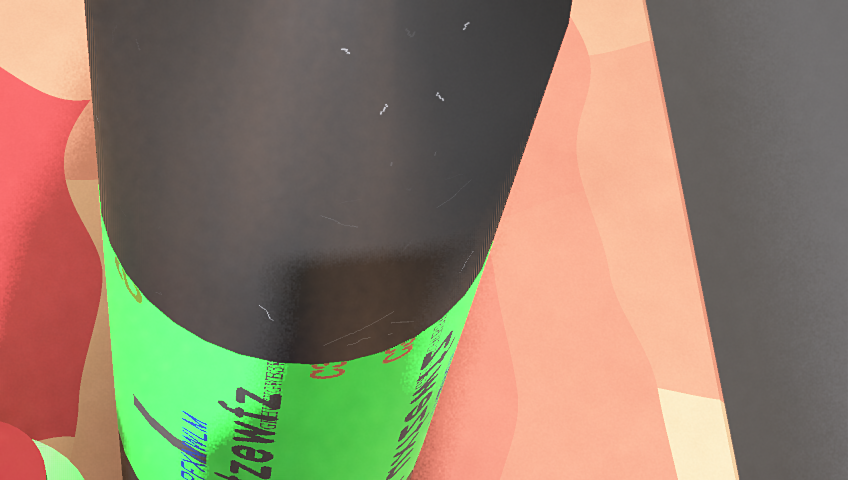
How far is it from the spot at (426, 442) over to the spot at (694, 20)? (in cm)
97.4 centimeters
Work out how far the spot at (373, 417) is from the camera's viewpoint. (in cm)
35.7 centimeters
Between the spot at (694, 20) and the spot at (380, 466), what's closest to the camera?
The spot at (380, 466)
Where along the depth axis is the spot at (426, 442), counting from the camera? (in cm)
48.5 centimeters
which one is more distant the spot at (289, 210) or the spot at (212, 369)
The spot at (212, 369)
